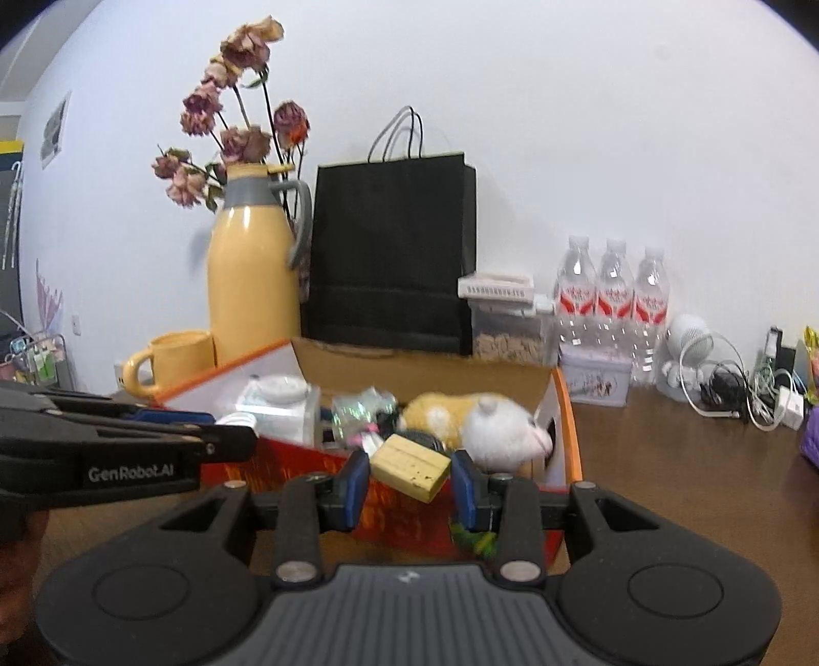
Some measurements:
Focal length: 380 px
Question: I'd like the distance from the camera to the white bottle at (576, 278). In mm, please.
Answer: The white bottle at (576, 278) sits about 534 mm away.

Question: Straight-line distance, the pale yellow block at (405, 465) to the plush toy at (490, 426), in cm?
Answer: roughly 11.4 cm

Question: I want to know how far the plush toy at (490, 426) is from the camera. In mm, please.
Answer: Approximately 245 mm.

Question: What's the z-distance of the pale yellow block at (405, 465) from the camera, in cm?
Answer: The pale yellow block at (405, 465) sits about 14.5 cm away.

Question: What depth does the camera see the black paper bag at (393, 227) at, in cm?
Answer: It's about 53.2 cm away.

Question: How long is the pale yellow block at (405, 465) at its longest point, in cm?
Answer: Somewhere around 2.9 cm.

